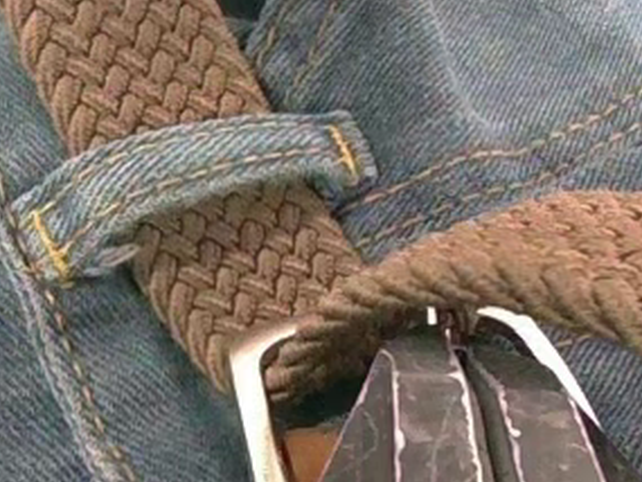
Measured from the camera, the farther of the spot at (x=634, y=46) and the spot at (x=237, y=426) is the spot at (x=634, y=46).
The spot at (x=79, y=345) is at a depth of twelve centimetres.
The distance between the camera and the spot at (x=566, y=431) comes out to seven centimetres.
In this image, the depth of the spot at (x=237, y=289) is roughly eleven centimetres.
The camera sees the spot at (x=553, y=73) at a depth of sixteen centimetres.
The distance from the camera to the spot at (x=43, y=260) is twelve centimetres.
